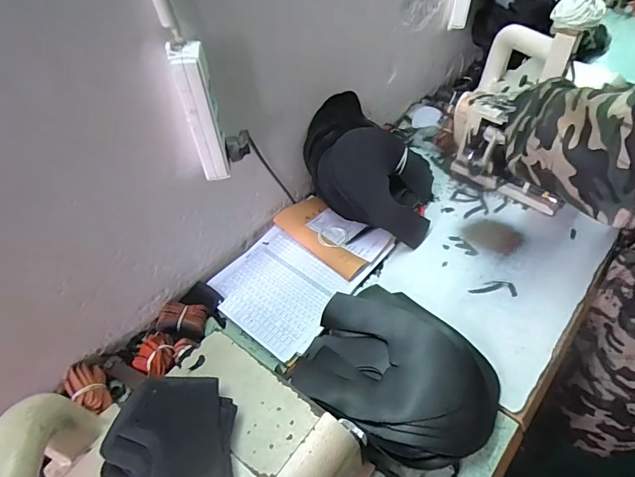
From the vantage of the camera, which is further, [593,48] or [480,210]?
[593,48]

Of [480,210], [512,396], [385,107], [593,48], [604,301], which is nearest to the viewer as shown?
[512,396]

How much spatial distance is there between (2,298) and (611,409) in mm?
928

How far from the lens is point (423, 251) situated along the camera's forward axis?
29.65 inches

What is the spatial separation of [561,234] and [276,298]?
553 mm

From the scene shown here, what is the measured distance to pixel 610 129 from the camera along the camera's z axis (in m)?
0.444

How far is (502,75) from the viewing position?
2.906ft

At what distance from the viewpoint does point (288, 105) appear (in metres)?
0.721

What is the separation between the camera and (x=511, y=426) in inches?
20.94

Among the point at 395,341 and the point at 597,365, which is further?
the point at 597,365

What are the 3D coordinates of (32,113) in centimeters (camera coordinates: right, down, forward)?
(-25.7, -11.3, 39.7)

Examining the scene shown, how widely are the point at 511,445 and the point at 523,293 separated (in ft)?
0.838

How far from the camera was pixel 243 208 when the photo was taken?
74.4cm

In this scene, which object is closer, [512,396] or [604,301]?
[512,396]

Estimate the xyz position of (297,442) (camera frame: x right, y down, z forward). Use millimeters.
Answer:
(-20, 213, 422)

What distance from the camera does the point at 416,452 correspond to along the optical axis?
19.36 inches

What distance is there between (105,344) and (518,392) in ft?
2.003

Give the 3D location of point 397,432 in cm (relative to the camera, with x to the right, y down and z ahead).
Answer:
(10.4, 25.0, 50.9)

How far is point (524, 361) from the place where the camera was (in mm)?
589

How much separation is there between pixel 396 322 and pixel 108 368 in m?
0.435

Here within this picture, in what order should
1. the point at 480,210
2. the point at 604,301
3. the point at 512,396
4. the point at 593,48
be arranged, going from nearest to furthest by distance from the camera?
1. the point at 512,396
2. the point at 604,301
3. the point at 480,210
4. the point at 593,48

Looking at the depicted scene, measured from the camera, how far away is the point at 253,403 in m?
0.452

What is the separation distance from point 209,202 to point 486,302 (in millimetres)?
488
